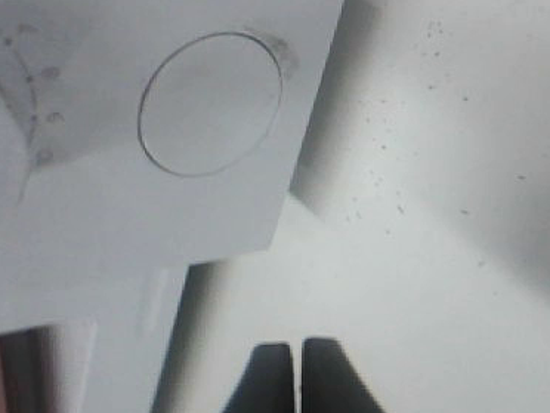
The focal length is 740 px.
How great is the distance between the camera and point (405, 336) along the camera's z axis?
0.185 metres

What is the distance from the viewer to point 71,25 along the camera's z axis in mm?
134

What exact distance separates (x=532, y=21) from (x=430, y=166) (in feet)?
0.132

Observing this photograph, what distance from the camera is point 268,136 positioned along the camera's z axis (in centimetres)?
17.6

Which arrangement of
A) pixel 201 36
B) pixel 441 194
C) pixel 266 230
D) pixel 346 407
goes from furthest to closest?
1. pixel 266 230
2. pixel 441 194
3. pixel 201 36
4. pixel 346 407

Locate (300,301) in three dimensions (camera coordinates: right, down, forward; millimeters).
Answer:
(8, 28, 219)

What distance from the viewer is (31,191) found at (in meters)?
0.150

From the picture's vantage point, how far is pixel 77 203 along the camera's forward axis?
158 mm

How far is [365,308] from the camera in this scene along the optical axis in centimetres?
19.6

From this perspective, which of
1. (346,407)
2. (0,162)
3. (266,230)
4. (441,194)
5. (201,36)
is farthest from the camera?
(266,230)

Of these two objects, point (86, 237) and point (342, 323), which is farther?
point (342, 323)

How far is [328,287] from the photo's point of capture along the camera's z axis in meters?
0.208

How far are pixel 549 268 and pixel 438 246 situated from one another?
29 mm

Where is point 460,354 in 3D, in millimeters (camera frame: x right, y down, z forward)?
(43, 34, 171)

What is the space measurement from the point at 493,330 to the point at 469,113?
4.8cm

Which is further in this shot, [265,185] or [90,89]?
[265,185]

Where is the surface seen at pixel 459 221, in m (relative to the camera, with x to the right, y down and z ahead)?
(0.042, 0.003, 0.168)

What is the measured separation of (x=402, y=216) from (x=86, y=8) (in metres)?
0.090

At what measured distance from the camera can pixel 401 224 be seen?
0.600 feet

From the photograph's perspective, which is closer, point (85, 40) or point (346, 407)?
point (346, 407)

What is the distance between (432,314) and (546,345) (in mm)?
31

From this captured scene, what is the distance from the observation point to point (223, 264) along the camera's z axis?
0.828 feet

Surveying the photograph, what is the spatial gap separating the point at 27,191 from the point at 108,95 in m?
0.026
